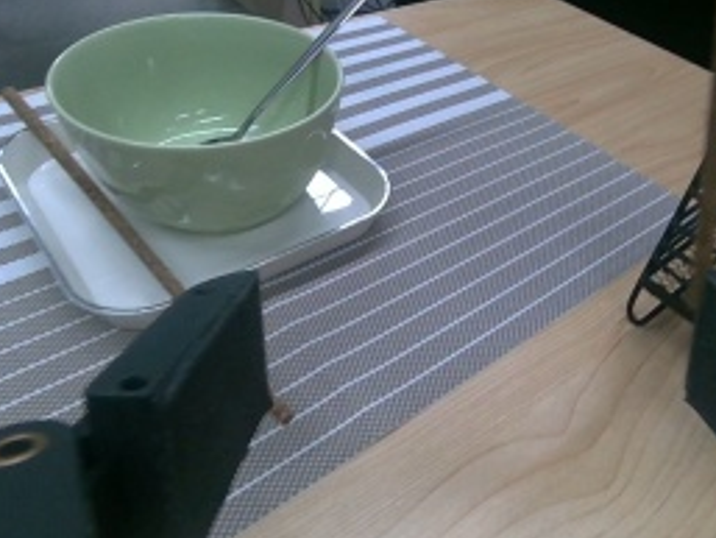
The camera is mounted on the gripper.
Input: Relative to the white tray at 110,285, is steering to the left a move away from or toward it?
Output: toward
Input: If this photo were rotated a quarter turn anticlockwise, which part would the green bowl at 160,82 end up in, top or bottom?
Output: bottom
